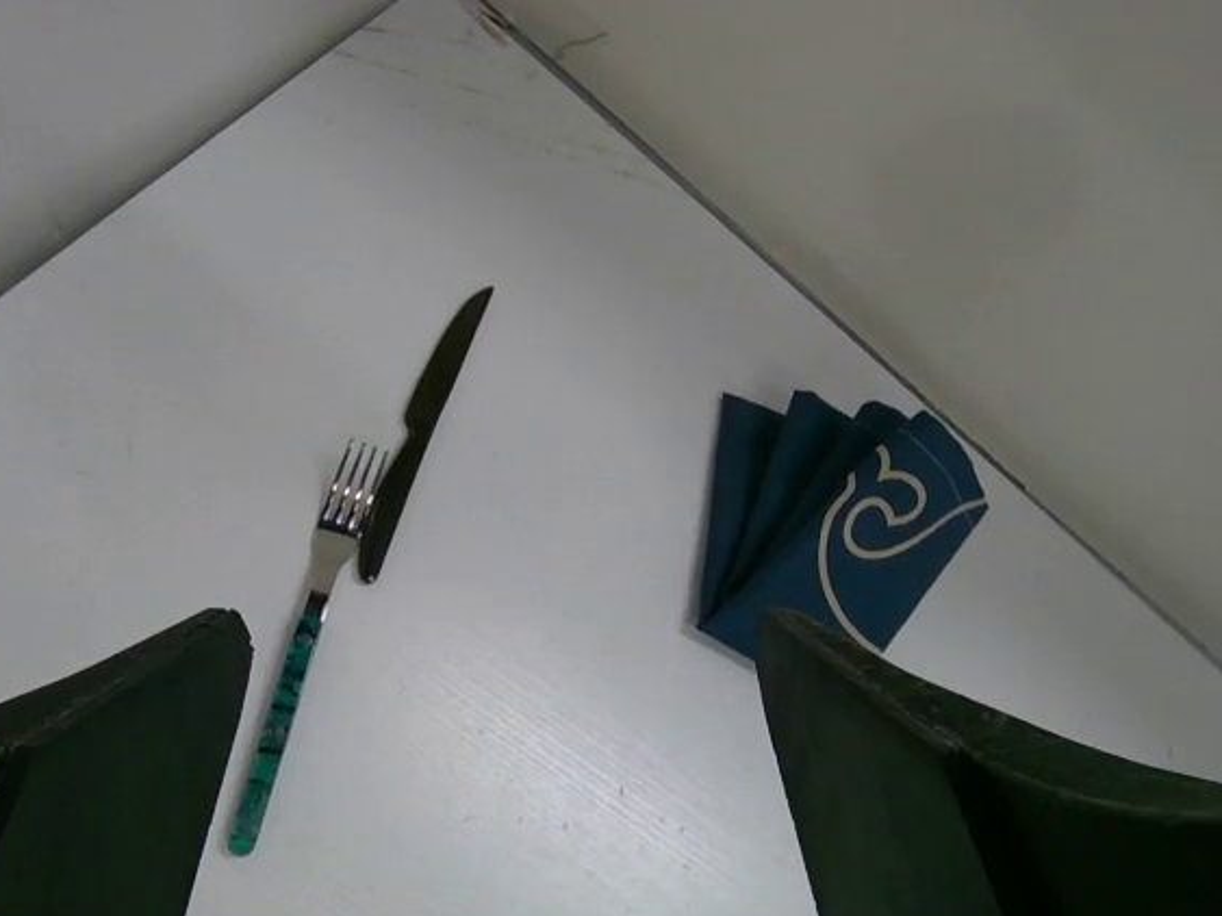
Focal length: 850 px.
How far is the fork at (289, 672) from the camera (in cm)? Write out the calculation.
Actual span ≈ 21.8 cm
Endpoints: (229, 847), (368, 443)
Span in pixels = √((368 − 229)² + (847 − 443)²) = 427 px
Distance from the camera = focal length × actual span ÷ span in pixels = 850 × 21.8 ÷ 427 = 43.4 cm
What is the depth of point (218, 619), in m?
0.138
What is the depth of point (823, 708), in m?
0.117
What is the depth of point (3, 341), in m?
0.417
